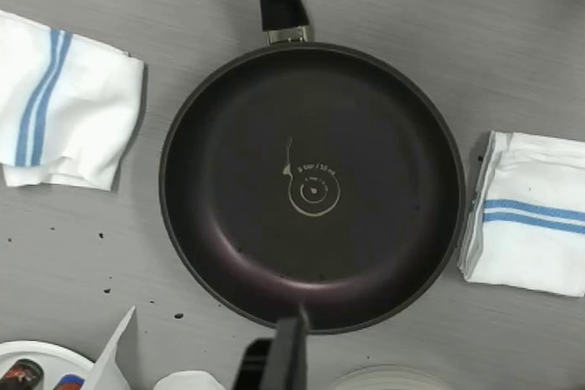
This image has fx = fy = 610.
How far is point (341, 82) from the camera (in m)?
0.599
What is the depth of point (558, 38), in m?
0.582
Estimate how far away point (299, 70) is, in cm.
59.5
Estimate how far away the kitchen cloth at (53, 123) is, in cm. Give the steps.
True size ≈ 15.8 cm
Edge pixels: (45, 182), (66, 30)
Size in pixels = √((66 − 45)² + (182 − 30)²) = 153 px
Distance from the camera = focal length × true size ÷ size in pixels = 610 × 15.8 ÷ 153 = 63.0 cm
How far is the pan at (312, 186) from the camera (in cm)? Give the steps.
True size ≈ 29.9 cm
Edge pixels: (197, 87), (425, 288)
Size in pixels = √((425 − 197)² + (288 − 87)²) = 304 px
Distance from the camera = focal length × true size ÷ size in pixels = 610 × 29.9 ÷ 304 = 60.0 cm
